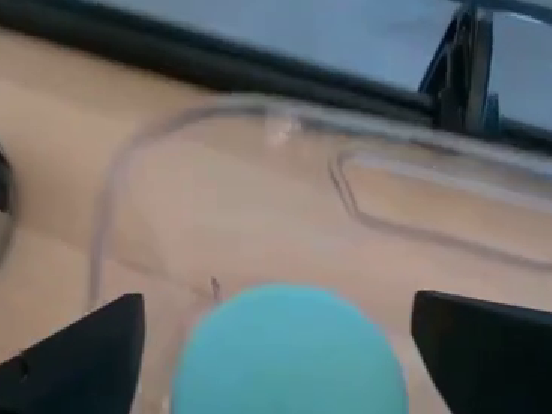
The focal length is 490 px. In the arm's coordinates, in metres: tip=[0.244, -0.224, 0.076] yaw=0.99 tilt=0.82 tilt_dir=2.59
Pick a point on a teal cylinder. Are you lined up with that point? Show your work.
Teal cylinder: pixel (290, 393)
Going straight down, the gripper lands at: (287, 315)
Gap right in the picture ≈ -0.001 m
Gap up in the picture ≈ -0.019 m
Picture right, in the arm's axes = (cos(yaw), sin(yaw)) = (cos(0.99), sin(0.99)) = (0.549, 0.836)
Picture up, in the arm's axes = (-sin(yaw), cos(yaw)) = (-0.836, 0.549)
Move = gap right · picture right + gap up · picture up = -0.001 · (0.549, 0.836) + (-0.019) · (-0.836, 0.549) = (0.015, -0.011) m
Target = tip + move = (0.244, -0.224) + (0.015, -0.011) = (0.259, -0.235) m
Length of the move = √(0.015² + (-0.011)²) = 0.019 m
Lined up (within 0.02 m)? 0.019 < 0.02, so yes
